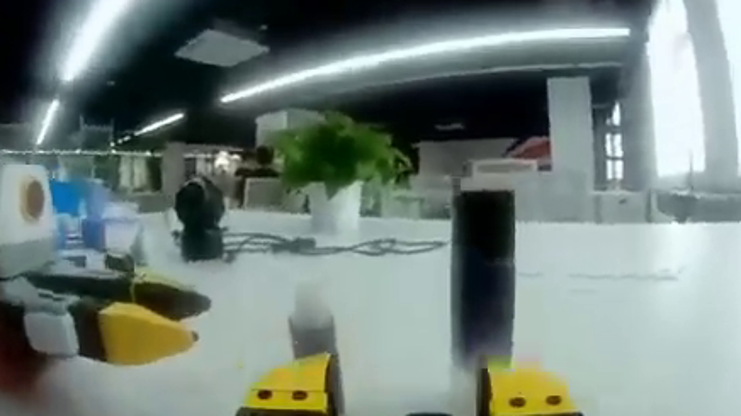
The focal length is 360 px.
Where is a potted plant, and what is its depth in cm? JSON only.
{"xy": [332, 157], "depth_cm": 85.9}
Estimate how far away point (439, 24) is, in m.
3.41
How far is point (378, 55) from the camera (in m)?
3.87
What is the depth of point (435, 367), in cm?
23.3
